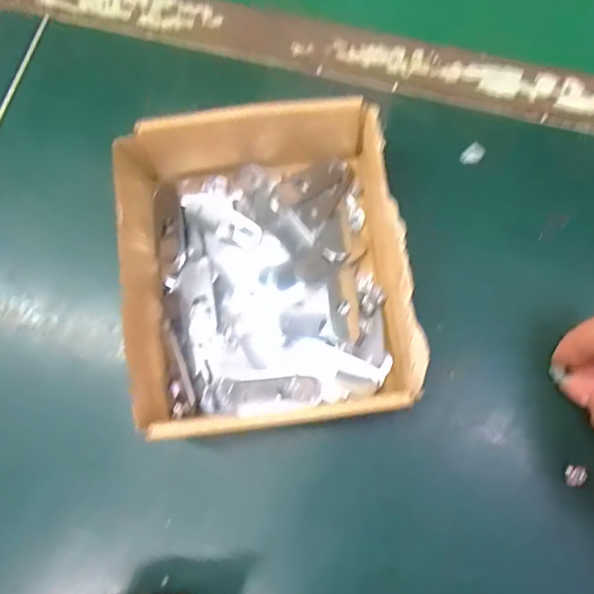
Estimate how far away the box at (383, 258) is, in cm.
27.5
